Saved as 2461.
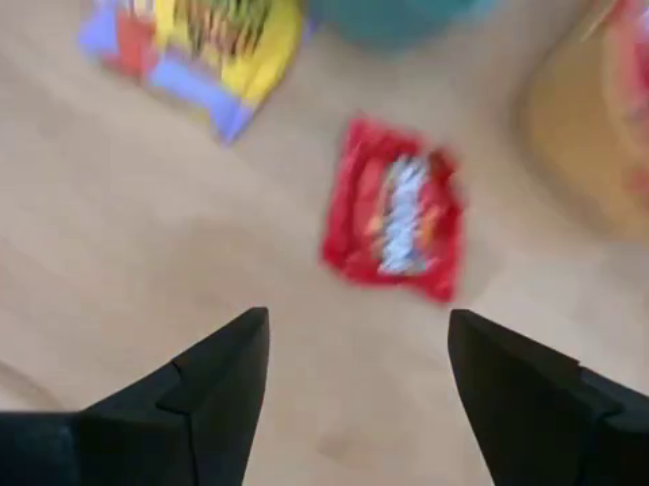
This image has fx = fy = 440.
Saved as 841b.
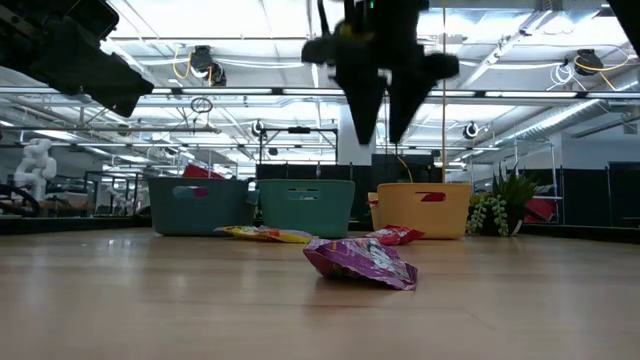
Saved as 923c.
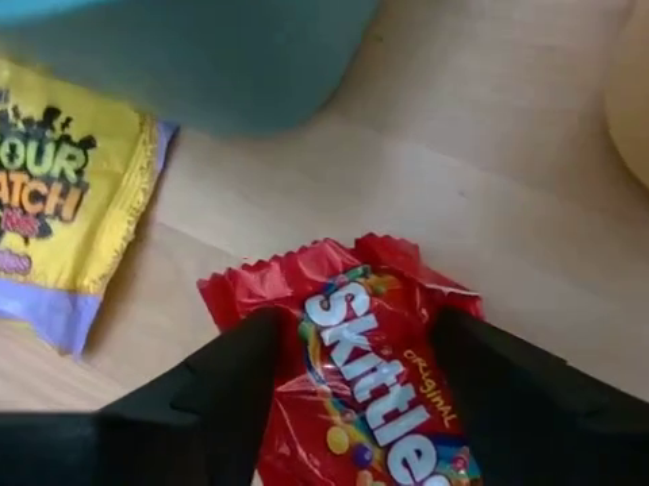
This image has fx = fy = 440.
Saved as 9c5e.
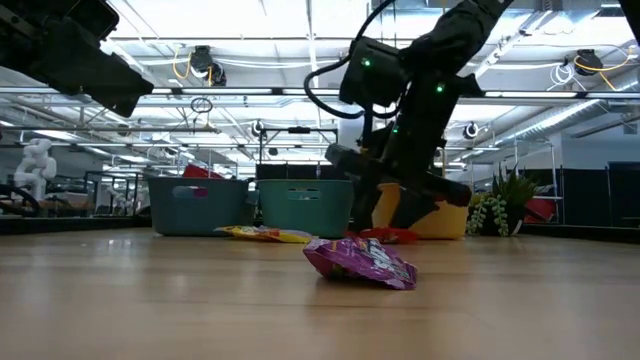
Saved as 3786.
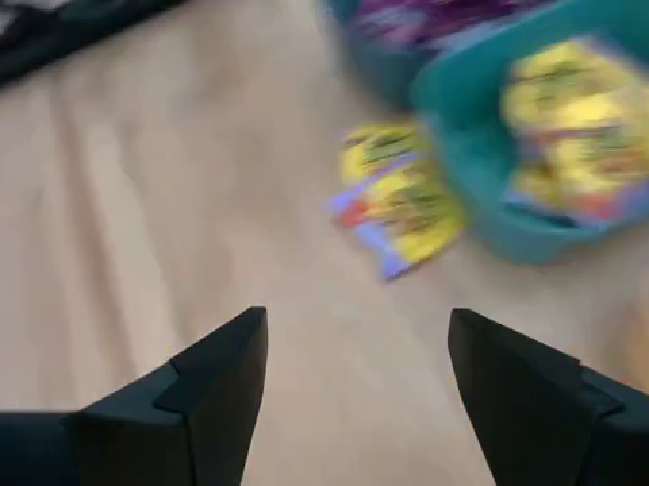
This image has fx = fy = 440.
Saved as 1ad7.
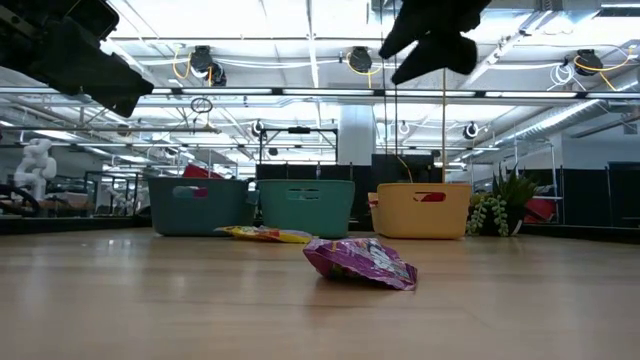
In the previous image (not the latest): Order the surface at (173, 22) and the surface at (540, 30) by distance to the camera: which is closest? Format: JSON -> {"answer": "surface at (540, 30)"}
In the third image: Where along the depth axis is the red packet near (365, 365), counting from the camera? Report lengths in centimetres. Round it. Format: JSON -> {"answer_cm": 9}
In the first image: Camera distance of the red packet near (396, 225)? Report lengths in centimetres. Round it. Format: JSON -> {"answer_cm": 21}
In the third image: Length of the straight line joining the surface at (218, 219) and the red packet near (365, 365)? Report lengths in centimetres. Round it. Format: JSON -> {"answer_cm": 4}
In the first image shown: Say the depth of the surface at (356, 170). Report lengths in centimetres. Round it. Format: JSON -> {"answer_cm": 22}
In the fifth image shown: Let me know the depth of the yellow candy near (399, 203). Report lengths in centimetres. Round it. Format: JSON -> {"answer_cm": 33}
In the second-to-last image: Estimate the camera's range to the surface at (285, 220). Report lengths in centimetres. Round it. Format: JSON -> {"answer_cm": 35}
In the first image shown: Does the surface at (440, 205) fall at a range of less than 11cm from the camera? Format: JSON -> {"answer": false}
